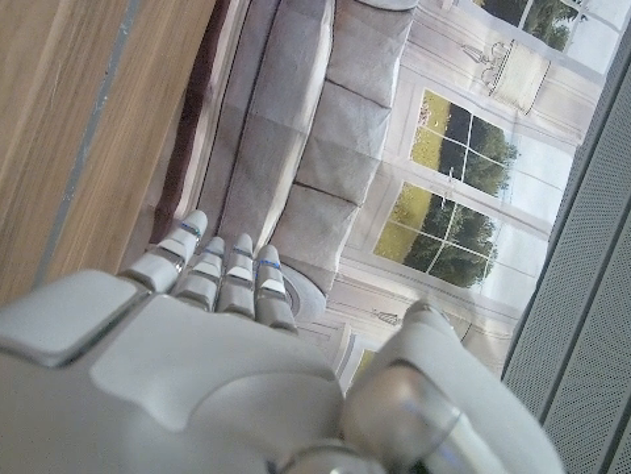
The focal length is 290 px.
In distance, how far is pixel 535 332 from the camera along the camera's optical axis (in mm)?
1325

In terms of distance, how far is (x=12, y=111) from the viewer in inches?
7.01

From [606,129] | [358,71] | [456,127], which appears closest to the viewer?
[358,71]

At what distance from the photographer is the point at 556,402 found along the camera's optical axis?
1207 mm

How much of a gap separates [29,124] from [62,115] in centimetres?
3.7

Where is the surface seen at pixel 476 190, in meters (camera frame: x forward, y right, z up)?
(0.681, 0.350, 0.094)

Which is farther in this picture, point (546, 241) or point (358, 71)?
point (546, 241)

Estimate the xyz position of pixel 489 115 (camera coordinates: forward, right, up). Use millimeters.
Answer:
(716, 394, 256)

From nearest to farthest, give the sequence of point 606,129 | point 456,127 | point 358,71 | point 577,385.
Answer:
point 358,71
point 456,127
point 577,385
point 606,129

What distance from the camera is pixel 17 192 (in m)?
0.204

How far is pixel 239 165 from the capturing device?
585 mm

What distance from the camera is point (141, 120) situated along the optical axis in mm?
392

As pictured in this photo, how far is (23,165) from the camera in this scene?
201mm

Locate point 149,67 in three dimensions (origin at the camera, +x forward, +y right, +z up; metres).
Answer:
(0.360, -0.213, 0.198)

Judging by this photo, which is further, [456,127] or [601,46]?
[601,46]

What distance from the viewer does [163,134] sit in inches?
19.82

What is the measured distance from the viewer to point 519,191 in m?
0.718

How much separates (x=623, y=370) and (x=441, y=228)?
1034 mm

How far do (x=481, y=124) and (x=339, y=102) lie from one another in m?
0.345

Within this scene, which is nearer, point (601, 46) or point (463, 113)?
point (463, 113)

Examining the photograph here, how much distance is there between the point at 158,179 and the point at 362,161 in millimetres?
403

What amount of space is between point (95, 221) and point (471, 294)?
736mm

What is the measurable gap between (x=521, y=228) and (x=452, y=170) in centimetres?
22.1
